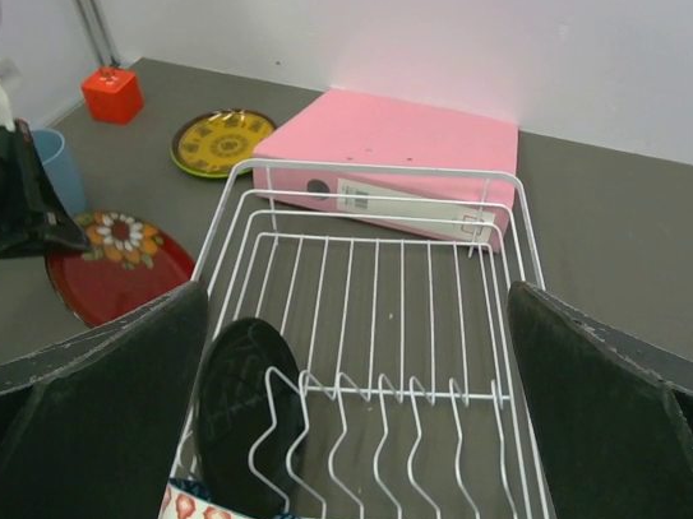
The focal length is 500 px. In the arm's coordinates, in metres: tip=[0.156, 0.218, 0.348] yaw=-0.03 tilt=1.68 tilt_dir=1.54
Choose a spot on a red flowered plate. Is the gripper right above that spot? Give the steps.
Red flowered plate: at (135, 263)
Where the gripper would land: below the picture
Offset right in the picture ≈ -0.226 m
Offset up in the picture ≈ 0.245 m
Picture right, in the arm's axes = (cos(yaw), sin(yaw)) = (cos(-0.03), sin(-0.03)) = (1.000, -0.030)
Picture up, in the arm's axes = (-sin(yaw), cos(yaw)) = (0.030, 1.000)
Move = offset right * picture right + offset up * picture up = -0.226 * (1.000, -0.030) + 0.245 * (0.030, 1.000) = (-0.219, 0.252) m
Target = tip + move = (0.156, 0.218) + (-0.219, 0.252) = (-0.063, 0.470) m
Distance to move = sqrt((-0.219)^2 + 0.252^2) = 0.334 m
Lined up (within 0.02 m)? 0.334 >= 0.02, so no
